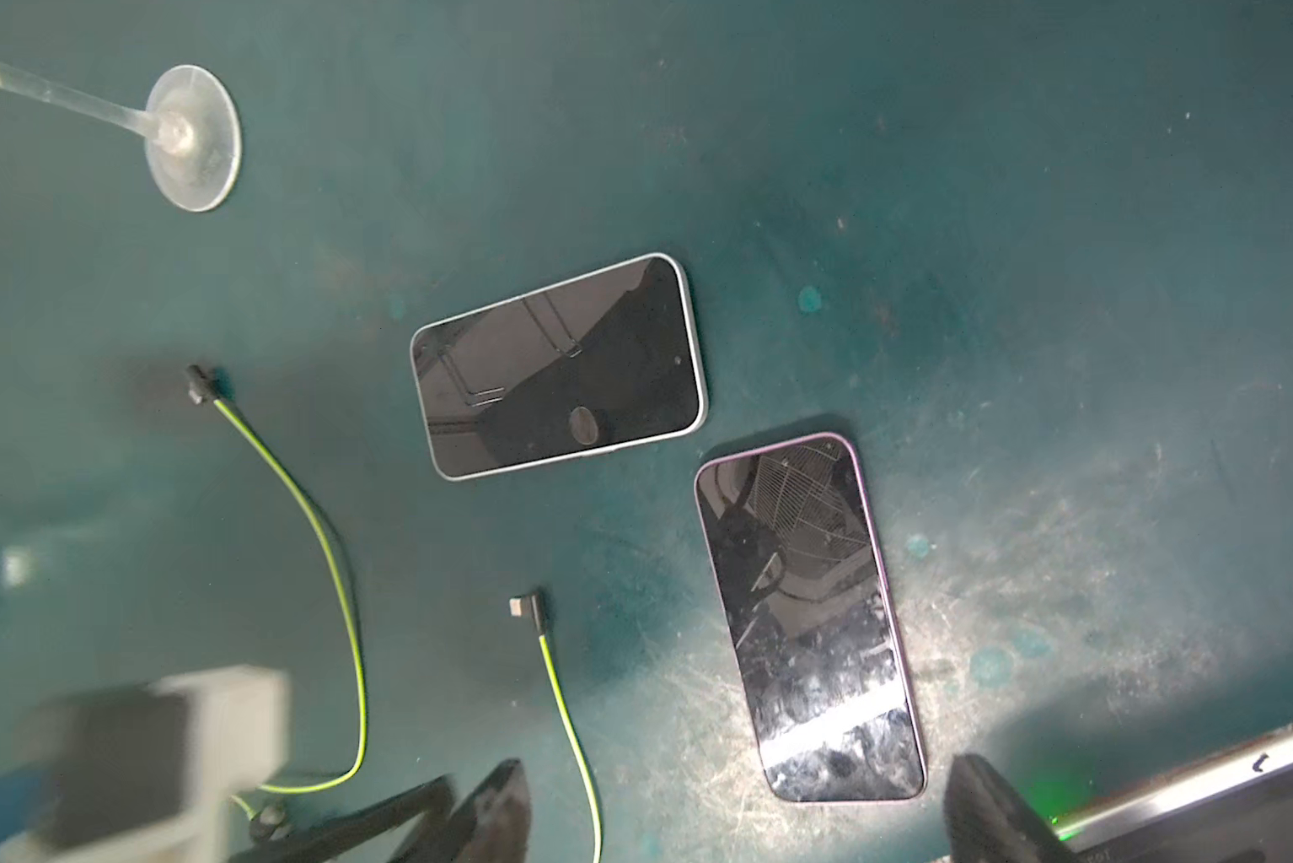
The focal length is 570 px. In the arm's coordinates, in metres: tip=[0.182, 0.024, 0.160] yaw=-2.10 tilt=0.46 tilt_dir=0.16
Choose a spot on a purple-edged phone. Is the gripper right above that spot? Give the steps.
Purple-edged phone: pixel (795, 555)
Where the gripper would land: (838, 563)
Offset right in the picture ≈ -0.018 m
Offset up in the picture ≈ 0.001 m
Picture right, in the arm's axes = (cos(yaw), sin(yaw)) = (cos(-2.10), sin(-2.10)) = (-0.505, -0.863)
Picture up, in the arm's axes = (-sin(yaw), cos(yaw)) = (0.863, -0.505)
Move = offset right × picture right + offset up × picture up = -0.018 × (-0.505, -0.863) + 0.001 × (0.863, -0.505) = (0.010, 0.015) m
New position = tip + move = (0.182, 0.024) + (0.010, 0.015) = (0.192, 0.039) m
Length of the move = √(0.010² + 0.015²) = 0.018 m
Lined up (within 0.02 m)? 0.018 < 0.02, so yes
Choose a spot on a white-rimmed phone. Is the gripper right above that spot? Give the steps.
White-rimmed phone: pixel (565, 372)
Where the gripper would land: (838, 563)
Offset right in the picture ≈ -0.129 m
Offset up in the picture ≈ 0.074 m
Picture right, in the arm's axes = (cos(yaw), sin(yaw)) = (cos(-2.10), sin(-2.10)) = (-0.505, -0.863)
Picture up, in the arm's axes = (-sin(yaw), cos(yaw)) = (0.863, -0.505)
Move = offset right × picture right + offset up × picture up = -0.129 × (-0.505, -0.863) + 0.074 × (0.863, -0.505) = (0.129, 0.074) m
New position = tip + move = (0.182, 0.024) + (0.129, 0.074) = (0.311, 0.098) m
Length of the move = √(0.129² + 0.074²) = 0.149 m
Lined up (within 0.02 m)? 0.149 ≥ 0.02, so no
